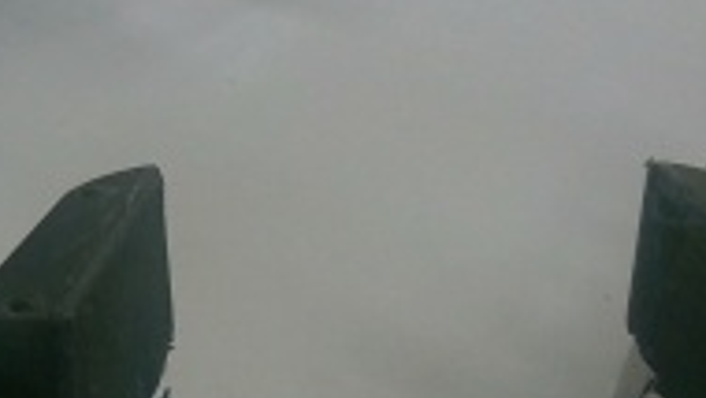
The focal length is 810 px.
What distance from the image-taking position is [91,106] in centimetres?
29.6

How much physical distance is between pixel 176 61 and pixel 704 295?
0.848 ft

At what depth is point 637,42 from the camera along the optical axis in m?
0.31

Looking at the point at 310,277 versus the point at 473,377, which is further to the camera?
the point at 310,277

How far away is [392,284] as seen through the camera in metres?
0.23

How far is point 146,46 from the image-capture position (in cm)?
32.2

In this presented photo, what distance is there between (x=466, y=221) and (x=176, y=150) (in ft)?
0.34

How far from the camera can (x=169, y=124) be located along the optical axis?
11.34 inches

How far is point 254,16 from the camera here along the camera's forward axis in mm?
334

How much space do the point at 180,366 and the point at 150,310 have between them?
0.431ft

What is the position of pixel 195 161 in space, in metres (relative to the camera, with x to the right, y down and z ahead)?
(-0.053, -0.012, 0.274)

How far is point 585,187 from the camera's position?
0.26m

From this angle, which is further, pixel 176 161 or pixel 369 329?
pixel 176 161

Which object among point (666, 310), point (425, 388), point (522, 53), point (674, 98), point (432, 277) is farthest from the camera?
point (522, 53)

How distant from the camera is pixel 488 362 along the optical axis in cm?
21.4

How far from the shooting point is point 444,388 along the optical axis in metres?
0.21

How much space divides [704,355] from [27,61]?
293 millimetres

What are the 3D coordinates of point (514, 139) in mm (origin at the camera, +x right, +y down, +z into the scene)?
(55, -20, 276)

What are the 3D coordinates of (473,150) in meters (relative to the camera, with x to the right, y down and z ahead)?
(0.040, -0.016, 0.273)

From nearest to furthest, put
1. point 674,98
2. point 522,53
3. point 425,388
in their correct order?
point 425,388
point 674,98
point 522,53

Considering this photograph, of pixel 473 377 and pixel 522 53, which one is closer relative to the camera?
pixel 473 377

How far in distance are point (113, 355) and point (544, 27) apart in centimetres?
27.4

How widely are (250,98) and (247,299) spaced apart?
3.65 inches
